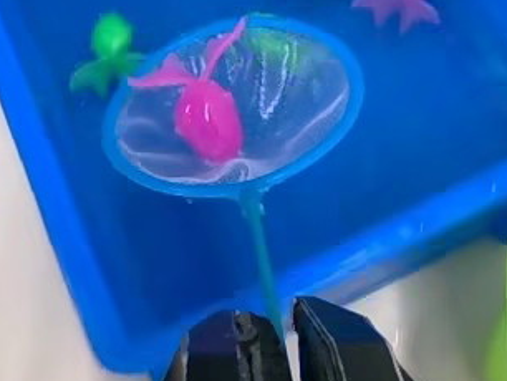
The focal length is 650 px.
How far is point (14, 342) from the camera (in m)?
0.260
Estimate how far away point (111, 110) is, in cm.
19.0
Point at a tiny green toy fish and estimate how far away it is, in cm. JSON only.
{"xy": [110, 40], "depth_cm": 26.3}
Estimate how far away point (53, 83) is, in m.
0.278
